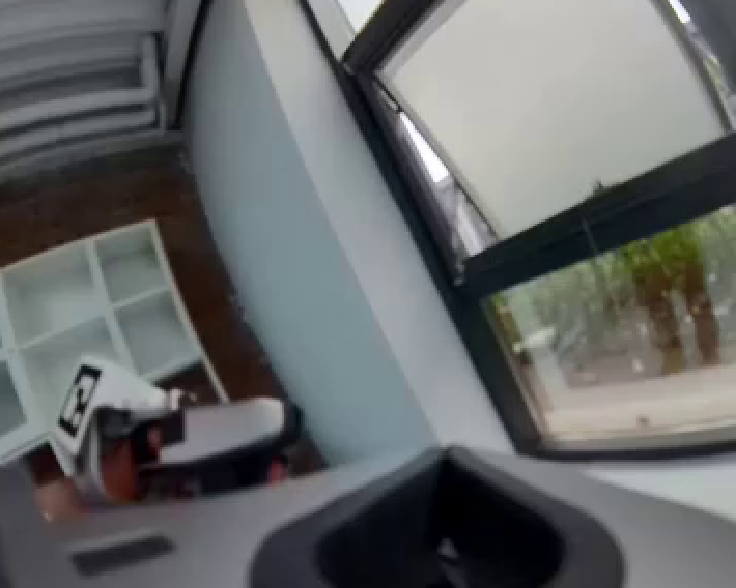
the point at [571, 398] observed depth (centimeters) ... 93.8
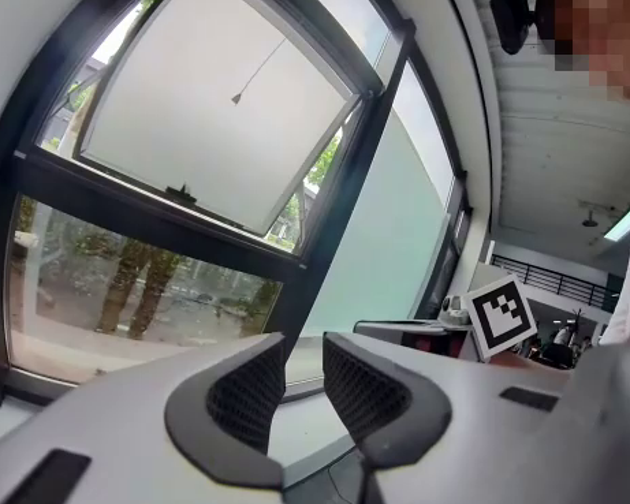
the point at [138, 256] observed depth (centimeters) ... 52.7
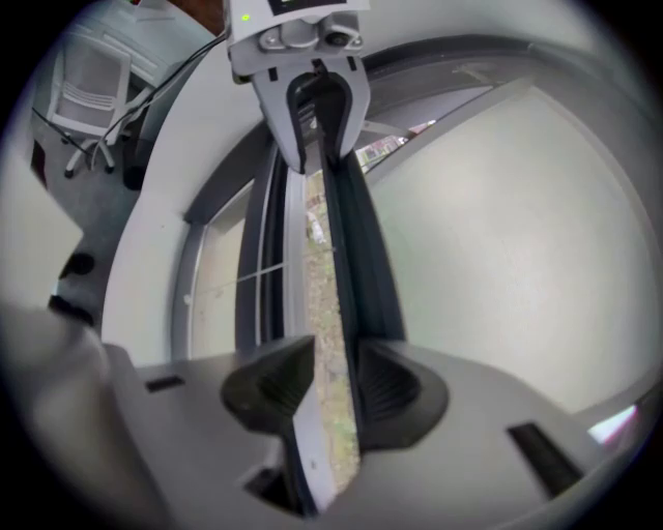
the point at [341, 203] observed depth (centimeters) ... 13.6
